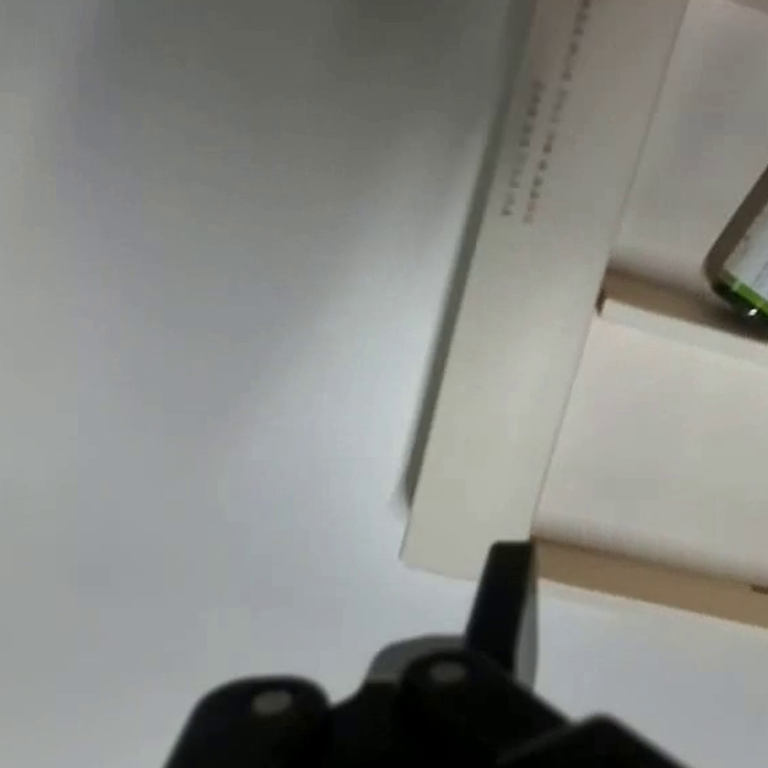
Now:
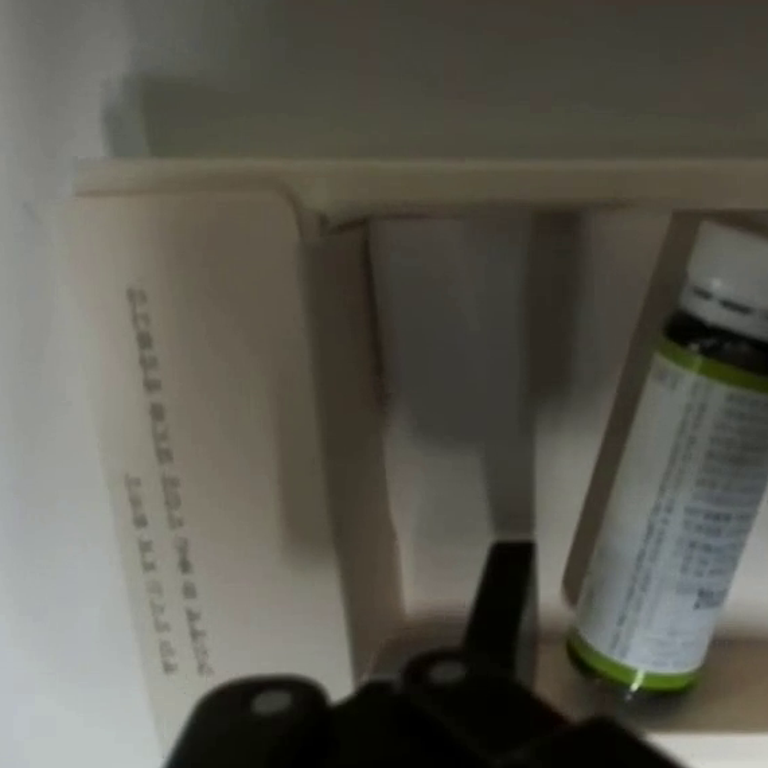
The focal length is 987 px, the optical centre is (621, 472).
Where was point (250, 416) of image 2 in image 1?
[623, 69]
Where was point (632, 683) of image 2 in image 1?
[756, 308]
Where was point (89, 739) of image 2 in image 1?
[363, 273]
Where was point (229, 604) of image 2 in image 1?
[561, 181]
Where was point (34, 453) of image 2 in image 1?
[413, 63]
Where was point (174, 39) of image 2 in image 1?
out of view
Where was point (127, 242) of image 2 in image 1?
out of view
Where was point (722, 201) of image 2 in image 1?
out of view
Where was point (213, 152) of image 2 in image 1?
out of view
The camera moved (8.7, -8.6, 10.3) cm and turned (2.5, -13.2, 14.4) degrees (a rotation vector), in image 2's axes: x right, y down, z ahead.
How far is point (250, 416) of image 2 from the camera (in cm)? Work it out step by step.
Same point in image 1: (623, 69)
Lens distortion: small
Corrected for the turn = (623, 69) rotated by (-2.5, 13.2, -14.4) degrees = (754, 96)
Parallax in x = 754 − 250 = 504 px
Pixels from centre = 754 − 621 = 133 px
Depth = (focal length × move right − pixels from centre × move ahead) / parallax = (987 × 8.7 − 133 × 10.3) / 504 = (8586.9 − 1369.9) / 504 = 7217 / 504 = 14.3 cm
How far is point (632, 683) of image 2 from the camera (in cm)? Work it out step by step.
Same point in image 1: (756, 308)
Lens distortion: small
Corrected for the turn = (756, 308) rotated by (-2.5, 13.2, -14.4) degrees = (952, 285)
Parallax in y = 285 − 683 = -398 px
Pixels from centre = 285 − 472 = -187 px
Depth = (focal length × move down − pixels from centre × move ahead) / parallax = (987 × (-8.6) − (-187) × 10.3) / (-398) = (-8488.2 − (-1926.1)) / (-398) = -6562.1 / (-398) = 16.5 cm
